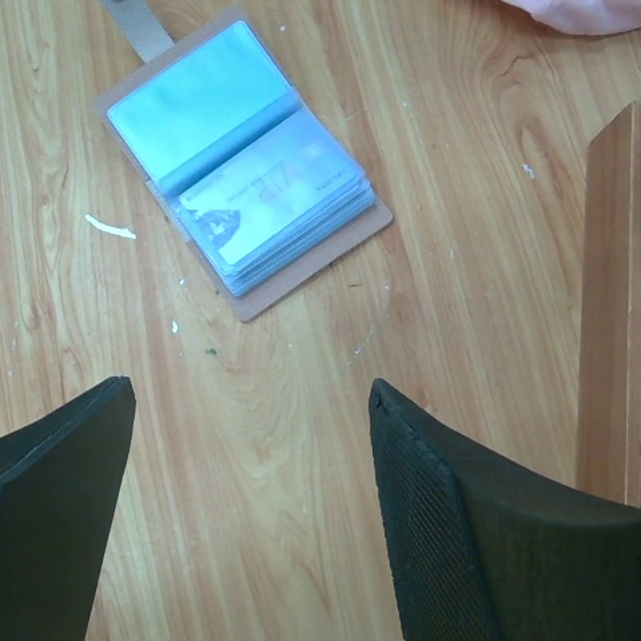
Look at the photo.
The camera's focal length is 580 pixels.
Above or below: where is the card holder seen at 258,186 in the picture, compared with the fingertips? above
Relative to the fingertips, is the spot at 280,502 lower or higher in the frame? lower
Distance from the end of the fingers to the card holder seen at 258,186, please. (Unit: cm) 18.9 centimeters
